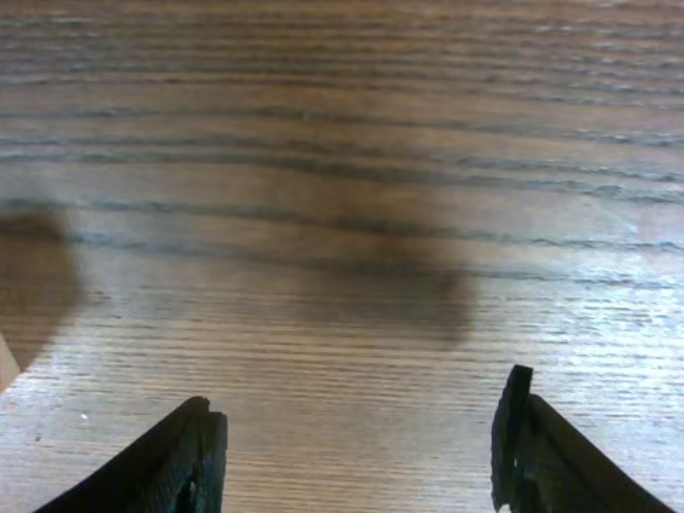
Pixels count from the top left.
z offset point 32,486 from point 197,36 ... 59 millimetres
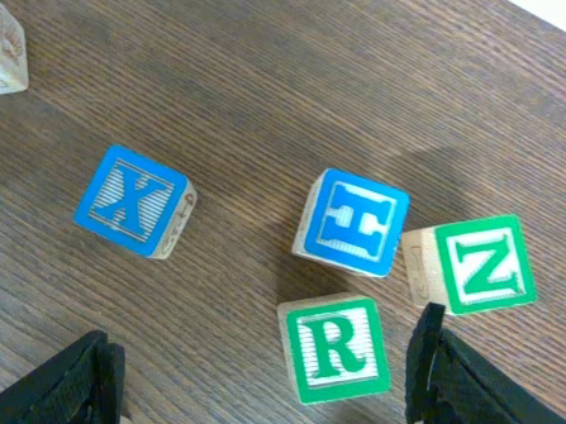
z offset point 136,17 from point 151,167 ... 38 millimetres
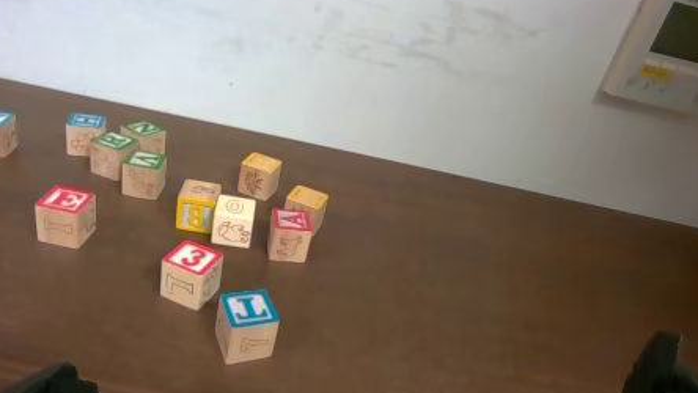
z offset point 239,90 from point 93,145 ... 149 millimetres
